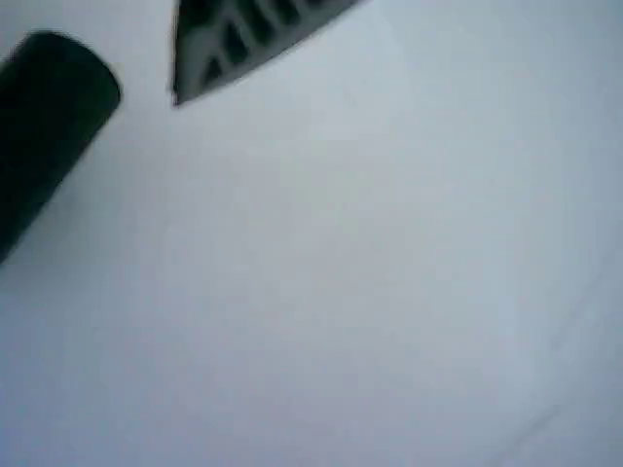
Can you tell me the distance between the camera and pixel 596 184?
0.146 metres

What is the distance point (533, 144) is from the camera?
0.150 m

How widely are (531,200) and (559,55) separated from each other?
1.87 inches

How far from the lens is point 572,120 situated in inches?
5.67

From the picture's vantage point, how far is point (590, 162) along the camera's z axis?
0.477 ft

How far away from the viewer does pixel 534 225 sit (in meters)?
0.156

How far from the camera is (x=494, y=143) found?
6.06 inches

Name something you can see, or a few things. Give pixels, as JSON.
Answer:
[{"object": "black sleeve", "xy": [44, 136]}]

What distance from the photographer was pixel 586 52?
5.44 inches

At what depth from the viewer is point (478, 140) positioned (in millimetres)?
156

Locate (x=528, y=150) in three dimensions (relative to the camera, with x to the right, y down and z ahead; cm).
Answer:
(7.1, -2.9, 15.1)

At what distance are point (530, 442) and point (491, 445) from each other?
15 mm

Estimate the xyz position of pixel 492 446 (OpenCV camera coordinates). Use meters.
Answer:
(0.070, 0.087, 0.181)
